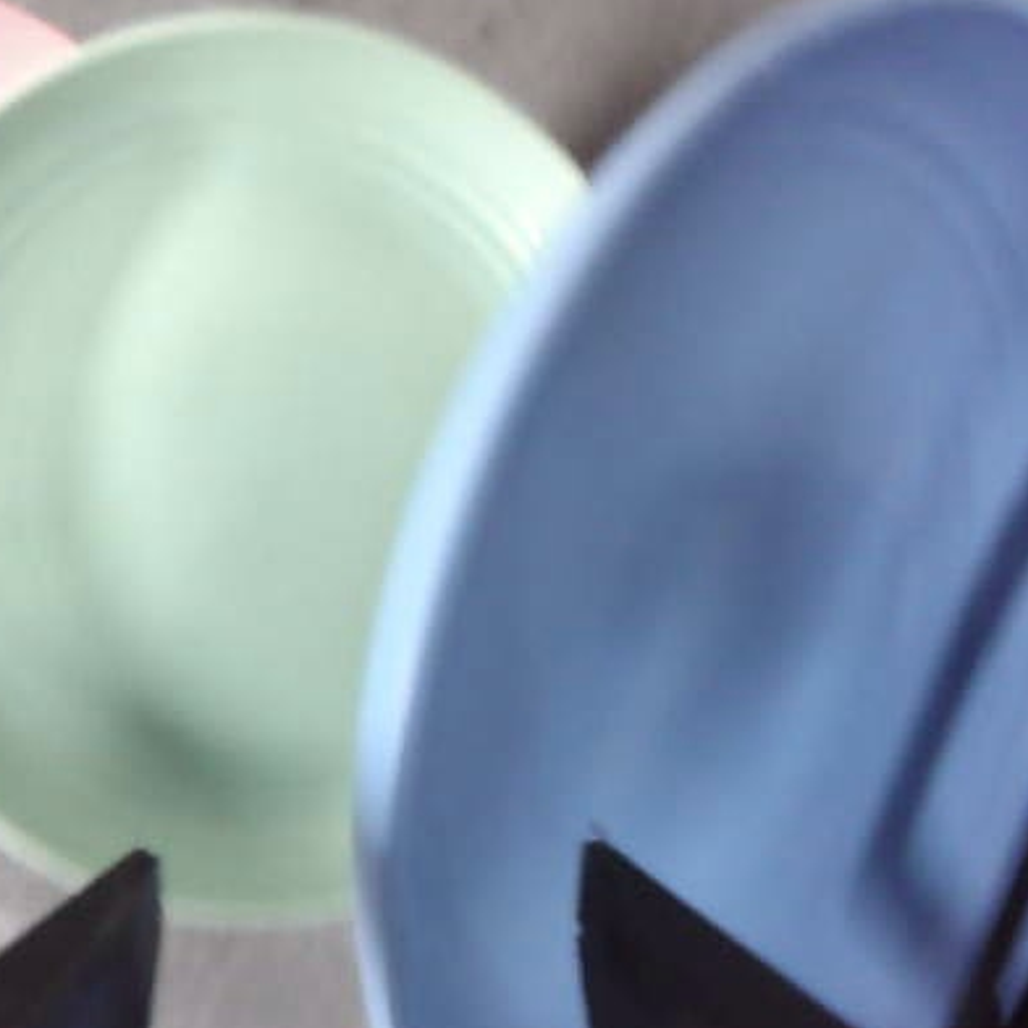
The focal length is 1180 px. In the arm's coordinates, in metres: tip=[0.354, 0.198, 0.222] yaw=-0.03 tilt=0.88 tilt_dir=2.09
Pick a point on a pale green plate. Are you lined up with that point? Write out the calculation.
Pale green plate: at (163, 323)
Going straight down, the gripper lands at: (373, 886)
Offset right in the picture ≈ -0.104 m
Offset up in the picture ≈ 0.146 m
Picture right, in the arm's axes = (cos(yaw), sin(yaw)) = (cos(-0.03), sin(-0.03)) = (1.000, -0.030)
Picture up, in the arm's axes = (-sin(yaw), cos(yaw)) = (0.030, 1.000)
Move = offset right * picture right + offset up * picture up = -0.104 * (1.000, -0.030) + 0.146 * (0.030, 1.000) = (-0.100, 0.149) m
Target = tip + move = (0.354, 0.198) + (-0.100, 0.149) = (0.254, 0.347) m
Length of the move = sqrt((-0.100)^2 + 0.149^2) = 0.179 m
Lined up (within 0.02 m)? 0.179 >= 0.02, so no
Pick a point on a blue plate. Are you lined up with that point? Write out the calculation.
Blue plate: at (803, 468)
Going straight down, the gripper lands at: (373, 886)
Offset right in the picture ≈ 0.036 m
Offset up in the picture ≈ 0.071 m
Picture right, in the arm's axes = (cos(yaw), sin(yaw)) = (cos(-0.03), sin(-0.03)) = (1.000, -0.030)
Picture up, in the arm's axes = (-sin(yaw), cos(yaw)) = (0.030, 1.000)
Move = offset right * picture right + offset up * picture up = 0.036 * (1.000, -0.030) + 0.071 * (0.030, 1.000) = (0.038, 0.070) m
Target = tip + move = (0.354, 0.198) + (0.038, 0.070) = (0.392, 0.268) m
Length of the move = sqrt(0.038^2 + 0.070^2) = 0.080 m
Lined up (within 0.02 m)? 0.080 >= 0.02, so no
